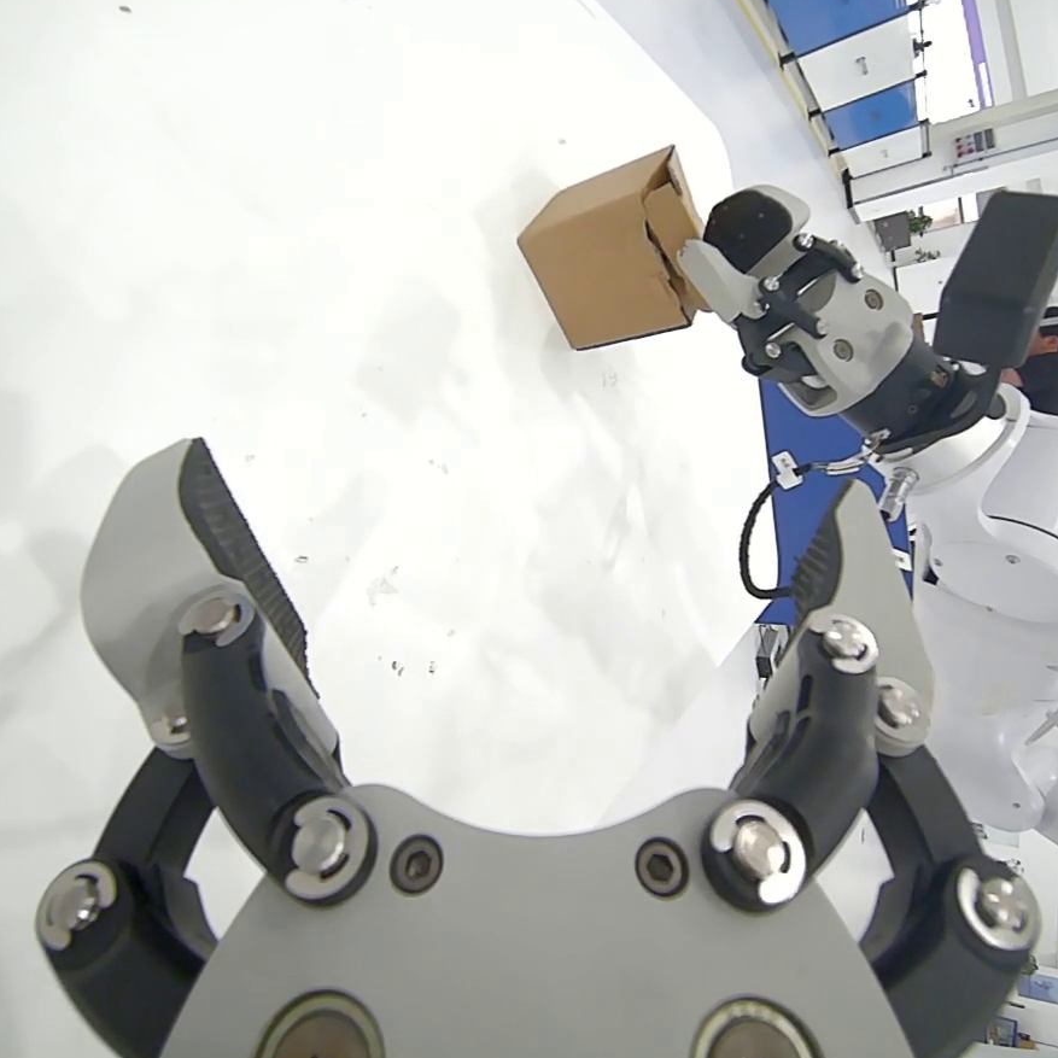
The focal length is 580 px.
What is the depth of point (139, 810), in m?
0.075
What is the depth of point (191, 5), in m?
0.191
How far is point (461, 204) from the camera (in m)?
0.302
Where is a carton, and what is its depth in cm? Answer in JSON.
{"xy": [598, 267], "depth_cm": 33.4}
